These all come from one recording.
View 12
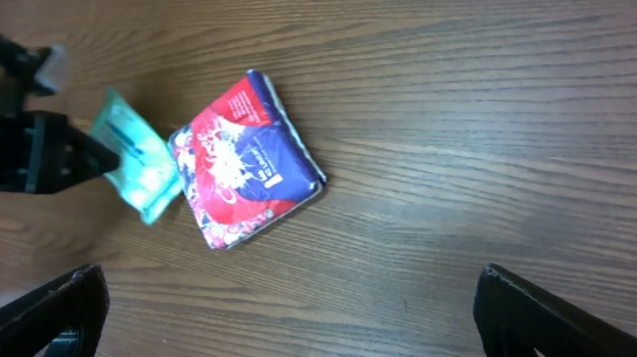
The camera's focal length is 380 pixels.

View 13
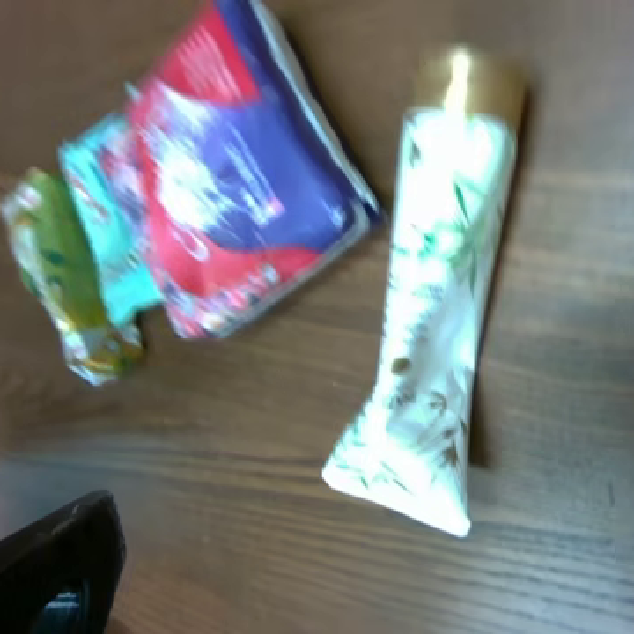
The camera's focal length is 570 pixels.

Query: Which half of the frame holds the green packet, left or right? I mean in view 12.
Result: left
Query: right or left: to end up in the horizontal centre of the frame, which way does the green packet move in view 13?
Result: right
